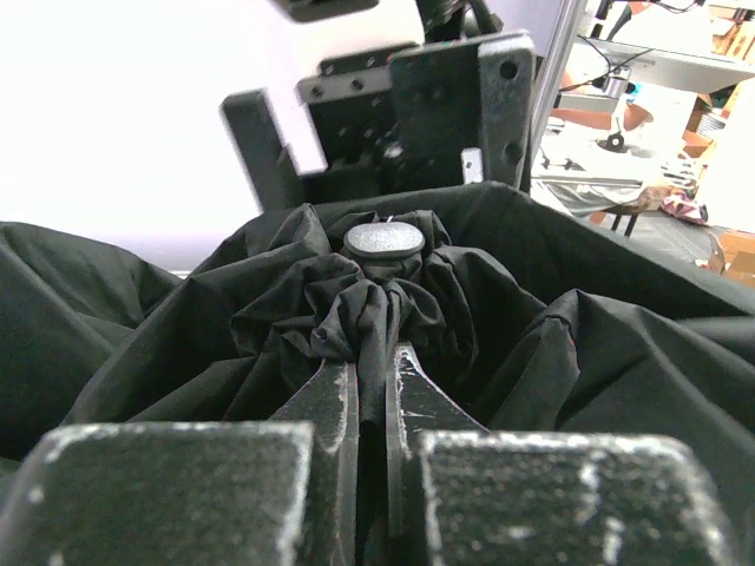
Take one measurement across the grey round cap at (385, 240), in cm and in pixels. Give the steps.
True size ≈ 2.6 cm
Edges: (345, 240), (424, 240)
Apparent size = 424 - 345 = 79 px
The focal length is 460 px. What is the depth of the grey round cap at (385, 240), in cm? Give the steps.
Distance = focal length · true size / apparent size = 460 · 2.6 / 79 = 15.1 cm
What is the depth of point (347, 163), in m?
0.255
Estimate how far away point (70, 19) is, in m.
0.637
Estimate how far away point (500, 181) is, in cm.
21.4
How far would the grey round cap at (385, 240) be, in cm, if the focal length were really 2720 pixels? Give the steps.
Distance = focal length · true size / apparent size = 2720 · 2.6 / 79 = 89.5 cm
